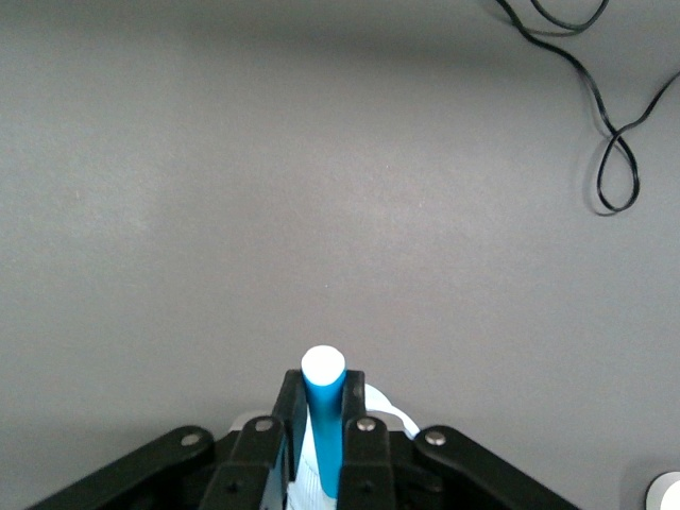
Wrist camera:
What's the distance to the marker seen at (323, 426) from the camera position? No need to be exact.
16 cm.
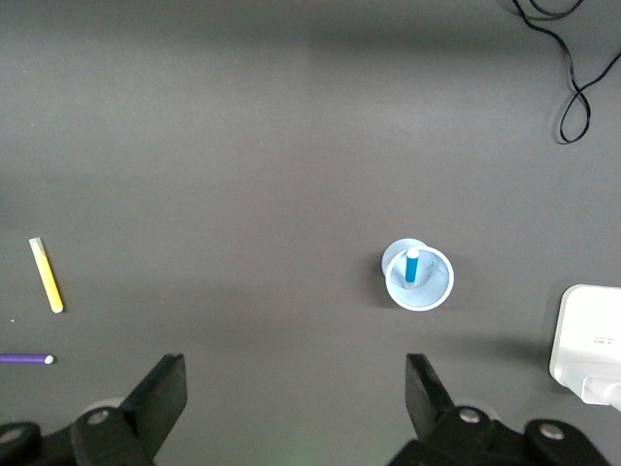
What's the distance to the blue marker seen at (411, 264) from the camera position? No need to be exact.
50 cm.
